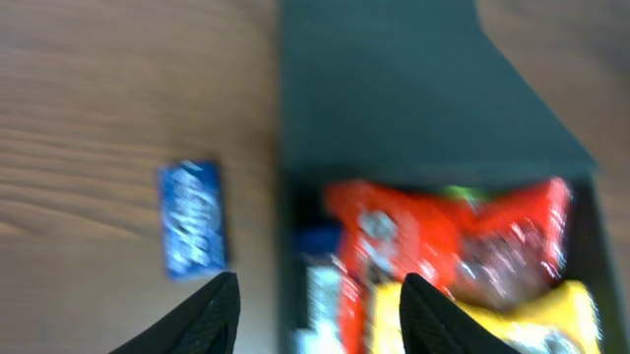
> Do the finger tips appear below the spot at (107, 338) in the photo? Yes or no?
No.
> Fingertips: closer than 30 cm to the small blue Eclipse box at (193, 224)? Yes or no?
Yes.
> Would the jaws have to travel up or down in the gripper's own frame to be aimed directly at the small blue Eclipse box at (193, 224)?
Down.
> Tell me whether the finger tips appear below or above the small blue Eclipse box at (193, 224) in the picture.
Below.
